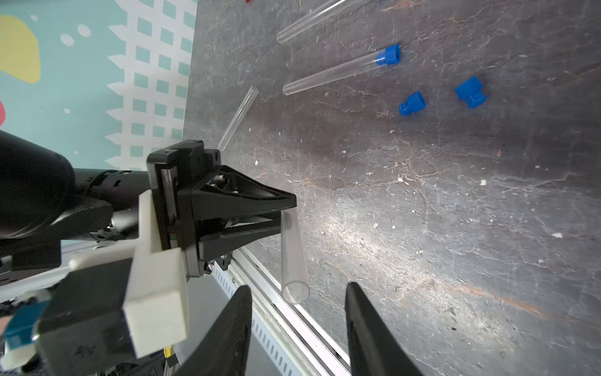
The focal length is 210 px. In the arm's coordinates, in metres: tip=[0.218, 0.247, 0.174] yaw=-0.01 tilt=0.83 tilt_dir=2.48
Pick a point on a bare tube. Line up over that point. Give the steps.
Bare tube: at (310, 21)
Where the gripper would land: (401, 235)
Error right in the image ~ -0.116 m
Error up in the image ~ 0.259 m
Image right, in the arm's axes = (cos(yaw), sin(yaw)) = (cos(-0.01), sin(-0.01)) = (1.000, -0.010)
Image up, in the arm's axes = (-sin(yaw), cos(yaw)) = (0.010, 1.000)
Move = error right * image right + error up * image up = -0.116 * (1.000, -0.010) + 0.259 * (0.010, 1.000) = (-0.113, 0.260) m
Goal = tip + move = (0.218, 0.247) + (-0.113, 0.260) = (0.105, 0.507) m
Length of the move = sqrt((-0.113)**2 + 0.260**2) = 0.283 m
Lined up before the move (within 0.02 m)? 0.283 >= 0.02, so no
